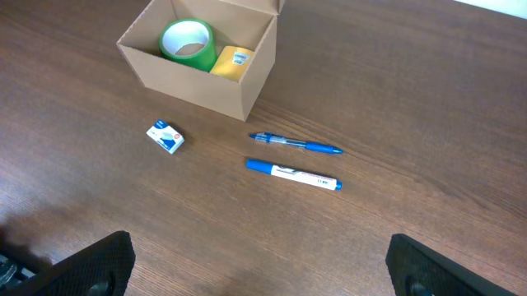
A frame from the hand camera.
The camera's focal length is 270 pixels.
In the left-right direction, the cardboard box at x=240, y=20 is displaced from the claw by 3.6 cm to the left.
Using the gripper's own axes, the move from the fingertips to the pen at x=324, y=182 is 8.8 cm to the right, 13.1 cm down and 25.3 cm forward.
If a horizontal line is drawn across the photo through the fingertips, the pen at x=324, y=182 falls above it.
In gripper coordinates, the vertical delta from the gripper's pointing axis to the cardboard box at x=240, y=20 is 8.0 cm up.
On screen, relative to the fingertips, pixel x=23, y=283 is lower.
